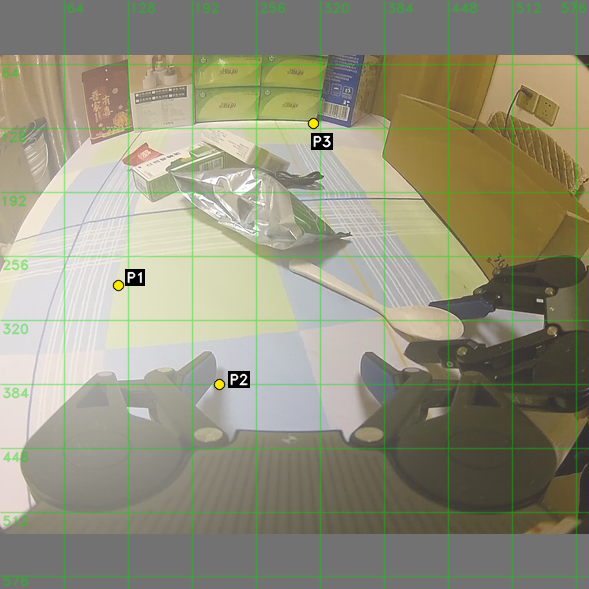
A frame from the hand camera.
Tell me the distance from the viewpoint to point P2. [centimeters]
16.3 centimeters
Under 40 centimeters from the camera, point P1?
yes
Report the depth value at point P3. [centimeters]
51.0 centimeters
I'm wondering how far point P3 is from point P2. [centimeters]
54.8 centimeters
